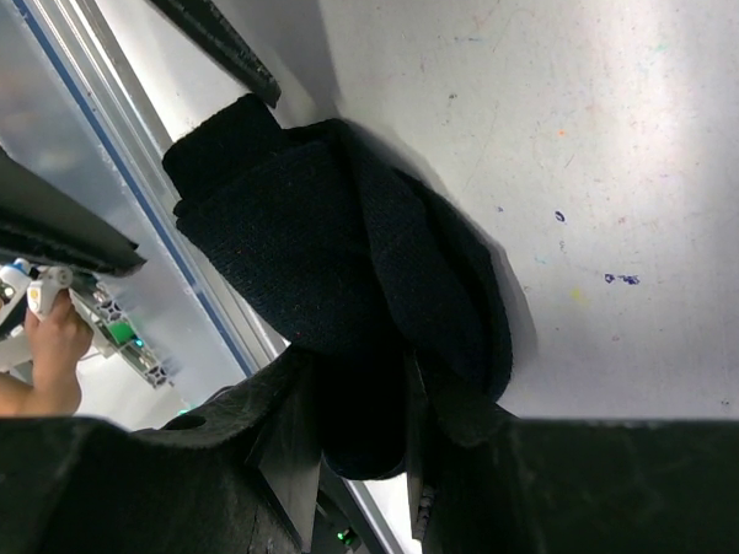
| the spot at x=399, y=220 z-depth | 4.2 inches. |
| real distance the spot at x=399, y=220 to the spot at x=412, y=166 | 0.6 inches. |
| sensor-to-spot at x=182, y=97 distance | 7.0 inches. |
